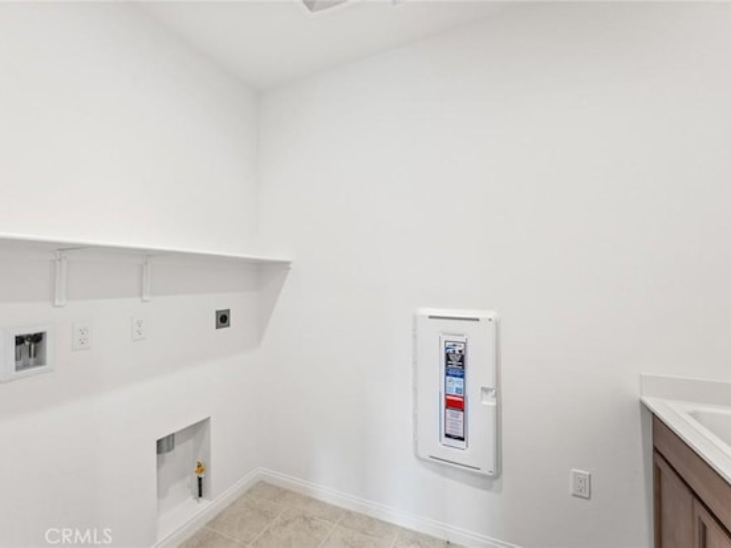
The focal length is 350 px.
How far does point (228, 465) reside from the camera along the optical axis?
6.88ft

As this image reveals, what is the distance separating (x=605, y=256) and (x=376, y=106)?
1396 millimetres

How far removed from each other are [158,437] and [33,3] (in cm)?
189

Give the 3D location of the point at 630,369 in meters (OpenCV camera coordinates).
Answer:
(1.11, 0.40, 1.57)

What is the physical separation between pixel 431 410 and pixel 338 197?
4.29 ft

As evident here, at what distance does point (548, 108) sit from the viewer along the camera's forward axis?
170cm

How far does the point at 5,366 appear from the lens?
1.15 meters

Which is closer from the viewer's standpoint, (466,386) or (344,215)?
(466,386)

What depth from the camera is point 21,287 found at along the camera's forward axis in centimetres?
120

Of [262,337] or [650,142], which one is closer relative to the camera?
[650,142]

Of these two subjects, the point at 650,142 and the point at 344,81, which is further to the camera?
the point at 344,81

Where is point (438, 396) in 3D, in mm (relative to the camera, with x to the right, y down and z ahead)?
(369, 629, 1849)

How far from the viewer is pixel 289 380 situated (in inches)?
89.1

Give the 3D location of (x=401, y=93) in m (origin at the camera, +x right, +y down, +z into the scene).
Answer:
(0.19, -1.01, 1.99)

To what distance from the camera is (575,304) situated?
164 centimetres

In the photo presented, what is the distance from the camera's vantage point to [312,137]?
7.27ft

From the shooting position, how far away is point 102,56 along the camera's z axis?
1491 millimetres

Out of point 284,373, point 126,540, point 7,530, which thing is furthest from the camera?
point 284,373

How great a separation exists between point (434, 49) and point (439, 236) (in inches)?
39.8

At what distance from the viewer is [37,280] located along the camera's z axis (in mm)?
1242

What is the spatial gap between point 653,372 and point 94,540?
243cm

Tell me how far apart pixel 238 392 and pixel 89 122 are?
1.62 metres

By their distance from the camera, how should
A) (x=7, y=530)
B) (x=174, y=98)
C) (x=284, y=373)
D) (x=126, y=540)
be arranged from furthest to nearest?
(x=284, y=373)
(x=174, y=98)
(x=126, y=540)
(x=7, y=530)
